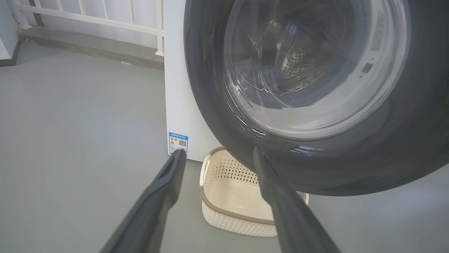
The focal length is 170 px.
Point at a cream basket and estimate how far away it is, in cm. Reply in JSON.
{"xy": [238, 207], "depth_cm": 54.6}
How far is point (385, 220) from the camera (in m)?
0.591
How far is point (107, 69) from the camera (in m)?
1.128
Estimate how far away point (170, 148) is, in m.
0.617
